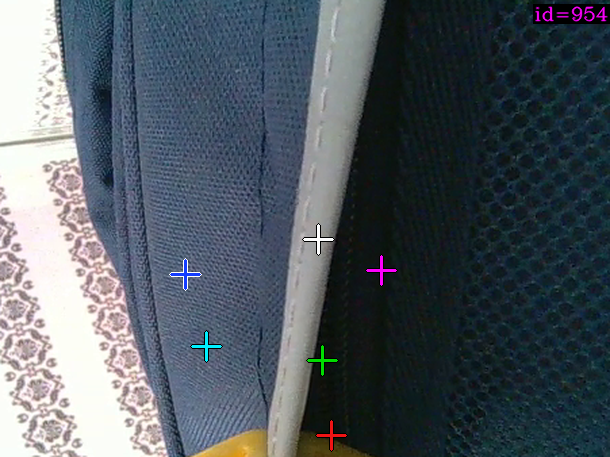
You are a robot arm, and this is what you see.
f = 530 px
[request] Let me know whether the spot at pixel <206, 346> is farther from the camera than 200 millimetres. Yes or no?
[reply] no
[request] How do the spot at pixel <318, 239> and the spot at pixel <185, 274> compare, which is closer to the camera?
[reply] the spot at pixel <318, 239>
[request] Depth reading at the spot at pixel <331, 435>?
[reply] 89 millimetres
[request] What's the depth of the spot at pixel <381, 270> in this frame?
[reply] 84 millimetres
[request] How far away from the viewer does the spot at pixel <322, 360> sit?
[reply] 85 millimetres
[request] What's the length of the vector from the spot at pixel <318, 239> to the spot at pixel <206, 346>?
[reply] 57 millimetres
